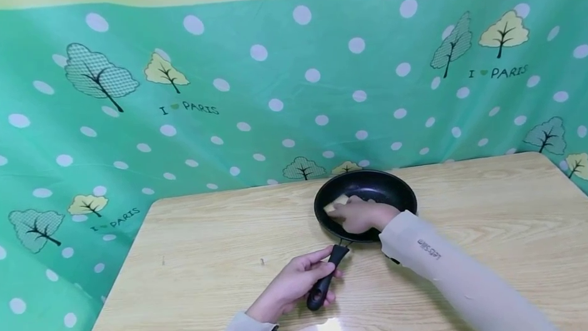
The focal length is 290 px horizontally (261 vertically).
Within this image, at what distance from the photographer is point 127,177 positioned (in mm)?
726

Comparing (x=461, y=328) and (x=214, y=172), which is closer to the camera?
(x=461, y=328)

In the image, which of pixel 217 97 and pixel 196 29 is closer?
pixel 196 29

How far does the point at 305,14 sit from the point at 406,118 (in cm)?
29.4

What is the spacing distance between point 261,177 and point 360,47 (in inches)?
15.92

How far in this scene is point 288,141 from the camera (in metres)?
0.627

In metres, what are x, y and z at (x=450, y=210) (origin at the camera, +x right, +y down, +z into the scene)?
(0.333, 0.106, 0.584)

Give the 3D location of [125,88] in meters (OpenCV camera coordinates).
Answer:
(-0.288, -0.144, 0.555)

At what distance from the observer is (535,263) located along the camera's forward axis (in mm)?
463

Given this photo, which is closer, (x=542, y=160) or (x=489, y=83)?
(x=489, y=83)

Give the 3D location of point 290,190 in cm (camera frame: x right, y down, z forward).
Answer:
(-0.8, 6.9, 72.9)

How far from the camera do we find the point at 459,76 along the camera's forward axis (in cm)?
56.8

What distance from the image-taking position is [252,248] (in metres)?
0.610

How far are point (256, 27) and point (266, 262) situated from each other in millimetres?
457

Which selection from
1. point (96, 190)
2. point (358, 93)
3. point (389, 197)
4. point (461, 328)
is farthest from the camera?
point (96, 190)

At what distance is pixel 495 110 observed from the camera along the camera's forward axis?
0.590 meters

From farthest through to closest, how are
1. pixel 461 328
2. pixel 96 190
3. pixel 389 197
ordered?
pixel 96 190, pixel 389 197, pixel 461 328

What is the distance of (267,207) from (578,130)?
708 mm

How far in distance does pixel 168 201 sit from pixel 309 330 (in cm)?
51.2

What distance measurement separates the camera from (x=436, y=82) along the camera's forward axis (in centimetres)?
54.7

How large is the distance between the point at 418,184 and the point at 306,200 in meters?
0.269

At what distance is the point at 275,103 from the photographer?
1.823 ft

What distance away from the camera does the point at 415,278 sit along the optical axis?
487 millimetres
